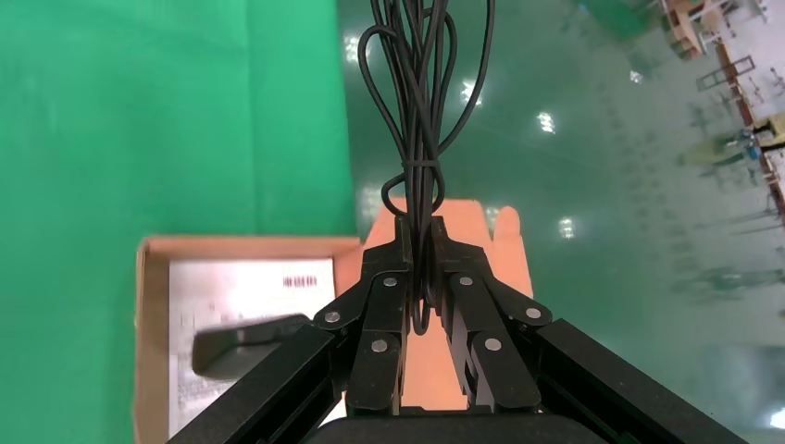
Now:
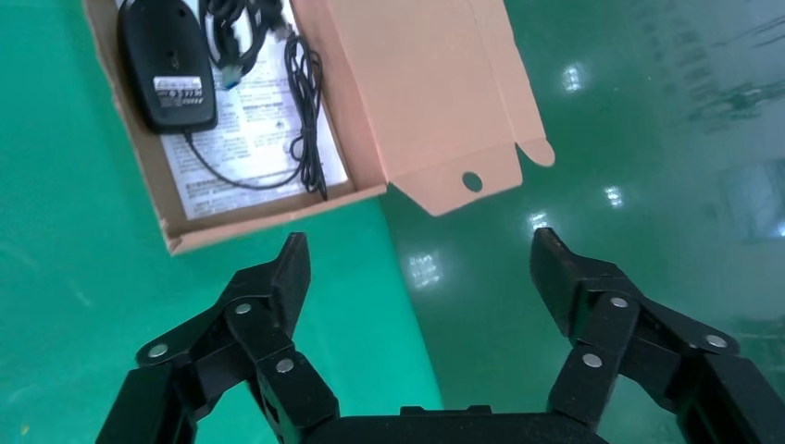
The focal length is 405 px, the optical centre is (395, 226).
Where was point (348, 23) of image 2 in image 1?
hidden
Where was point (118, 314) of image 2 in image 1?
out of view
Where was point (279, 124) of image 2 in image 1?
hidden
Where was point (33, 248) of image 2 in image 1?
out of view
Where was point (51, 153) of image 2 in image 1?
out of view
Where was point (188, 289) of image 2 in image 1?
out of view
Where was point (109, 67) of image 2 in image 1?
[135, 378]
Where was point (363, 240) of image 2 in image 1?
out of view
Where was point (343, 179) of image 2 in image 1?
out of view
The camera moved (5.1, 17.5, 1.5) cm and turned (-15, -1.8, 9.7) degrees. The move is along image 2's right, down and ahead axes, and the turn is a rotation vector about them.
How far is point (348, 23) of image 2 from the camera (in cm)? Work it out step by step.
Same point in image 1: hidden, so can't triangulate
Depth ≈ 36.3 cm
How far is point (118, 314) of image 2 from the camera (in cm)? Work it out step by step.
Same point in image 1: out of view, so can't triangulate
Depth ≈ 28.0 cm
